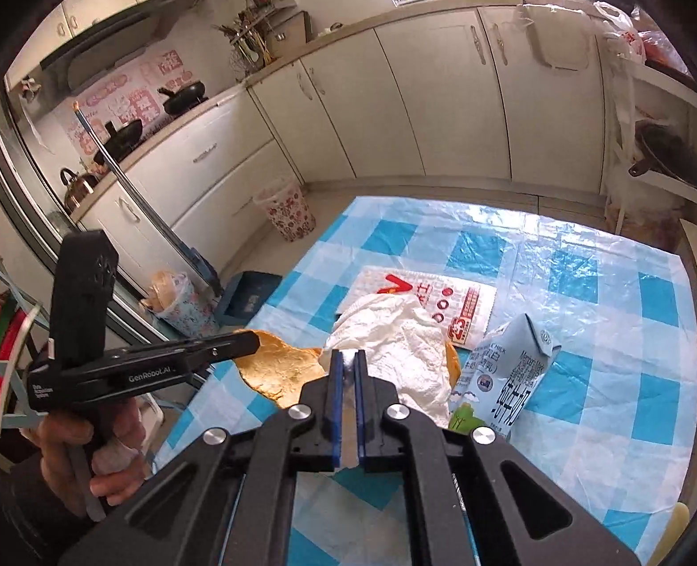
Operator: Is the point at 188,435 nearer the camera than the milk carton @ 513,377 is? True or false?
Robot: False.
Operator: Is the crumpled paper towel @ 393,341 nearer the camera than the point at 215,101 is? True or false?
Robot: True.
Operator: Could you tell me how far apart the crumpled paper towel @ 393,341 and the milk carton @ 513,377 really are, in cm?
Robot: Around 8.0 cm.
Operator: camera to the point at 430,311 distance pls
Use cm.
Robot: Around 24.0 cm.
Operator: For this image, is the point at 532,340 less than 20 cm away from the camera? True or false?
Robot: True.
